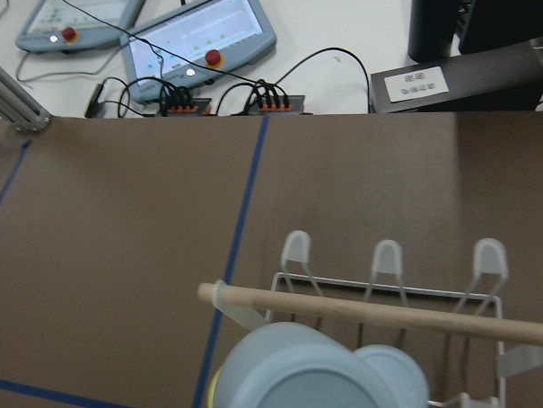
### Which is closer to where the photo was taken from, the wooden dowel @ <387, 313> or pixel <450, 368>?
It's the wooden dowel @ <387, 313>.

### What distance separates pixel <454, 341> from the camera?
Roughly 40.7 cm.

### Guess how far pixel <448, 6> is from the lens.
Close to 60.2 cm.

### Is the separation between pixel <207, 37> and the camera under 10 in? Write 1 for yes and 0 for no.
0

